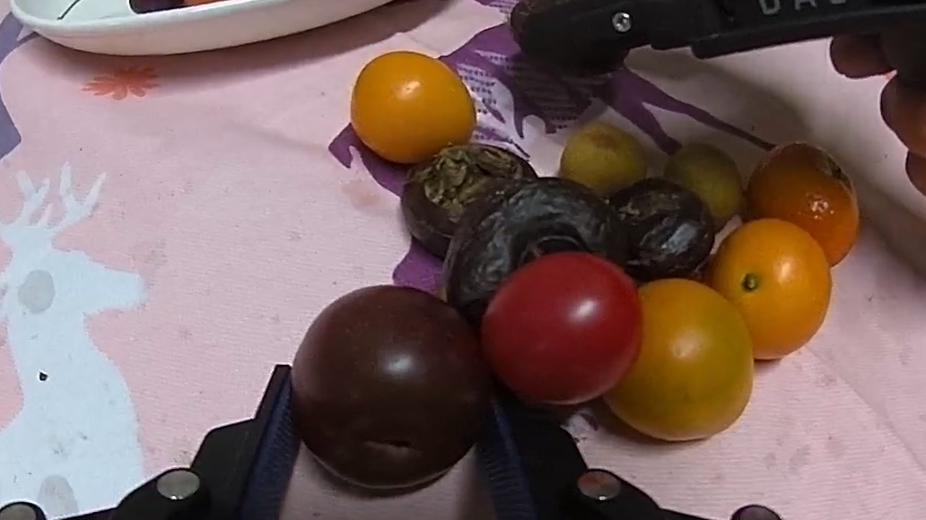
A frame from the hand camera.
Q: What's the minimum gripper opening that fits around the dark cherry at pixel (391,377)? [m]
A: approx. 0.038 meters
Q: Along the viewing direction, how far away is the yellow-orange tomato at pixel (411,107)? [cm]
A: approx. 15.6 centimeters
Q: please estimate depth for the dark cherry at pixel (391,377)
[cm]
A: approx. 9.5 centimeters
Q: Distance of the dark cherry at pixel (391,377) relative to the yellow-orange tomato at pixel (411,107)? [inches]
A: approx. 3.5 inches
